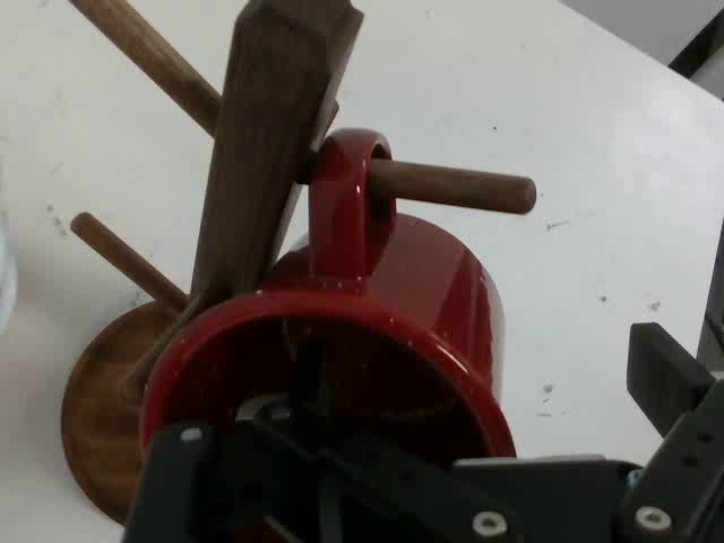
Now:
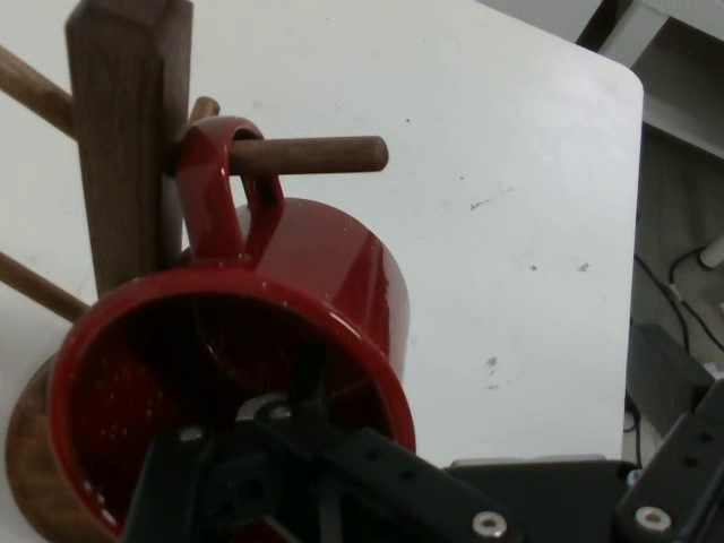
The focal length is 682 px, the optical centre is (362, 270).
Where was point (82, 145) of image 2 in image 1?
[218, 143]
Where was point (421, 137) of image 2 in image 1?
[506, 147]
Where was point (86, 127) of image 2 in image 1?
[230, 127]
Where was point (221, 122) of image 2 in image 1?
[357, 135]
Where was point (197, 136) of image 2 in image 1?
[335, 148]
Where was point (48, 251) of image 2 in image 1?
[125, 213]
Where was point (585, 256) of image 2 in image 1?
[657, 294]
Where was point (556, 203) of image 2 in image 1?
[635, 234]
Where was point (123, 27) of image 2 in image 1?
[296, 35]
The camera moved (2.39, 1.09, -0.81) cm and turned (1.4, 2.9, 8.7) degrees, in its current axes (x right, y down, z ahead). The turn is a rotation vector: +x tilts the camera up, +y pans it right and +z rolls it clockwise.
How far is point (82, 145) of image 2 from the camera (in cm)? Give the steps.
Same point in image 1: (218, 143)
Lens distortion: small
Without the rotation = (218, 143) rotated by (-1.4, -2.9, -8.7) degrees = (166, 185)
Disparity in x = 166 - 82 = 84 px
Pixels from centre = 166 - 362 = -196 px
Depth = (focal length · move right - pixels from centre · move ahead) / disparity = (682 · 2.39 - (-196) · (-0.81)) / 84 = (1629.98 - 158.76) / 84 = 1471.22 / 84 = 17.5 cm
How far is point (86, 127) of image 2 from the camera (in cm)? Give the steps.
Same point in image 1: (230, 127)
Lens distortion: small
Without the rotation = (230, 127) rotated by (-1.4, -2.9, -8.7) degrees = (175, 167)
Disparity in x = 175 - 86 = 89 px
Pixels from centre = 175 - 362 = -187 px
Depth = (focal length · move right - pixels from centre · move ahead) / disparity = (682 · 2.39 - (-187) · (-0.81)) / 89 = (1629.98 - 151.47) / 89 = 1478.51 / 89 = 16.6 cm
